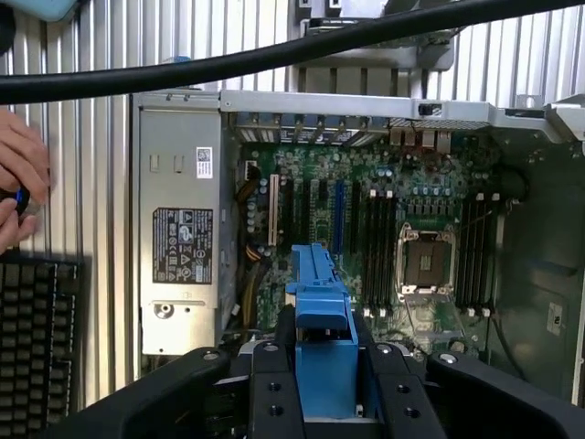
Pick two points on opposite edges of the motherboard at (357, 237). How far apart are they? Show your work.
Physical span ≈ 31.6 cm
Endpoints: (245, 232), (490, 244)
Span in the image = √((490 - 245)² + (244 - 232)²) = 245 px
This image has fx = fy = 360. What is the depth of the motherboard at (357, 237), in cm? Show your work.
Depth = focal length × physical span / span in the image = 360 × 31.6 / 245 = 46.4 cm
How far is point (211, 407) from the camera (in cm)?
9.9
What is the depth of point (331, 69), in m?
0.460
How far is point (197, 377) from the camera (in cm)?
9.3
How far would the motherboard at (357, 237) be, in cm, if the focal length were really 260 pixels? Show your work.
Depth = focal length × physical span / span in the image = 260 × 31.6 / 245 = 33.5 cm
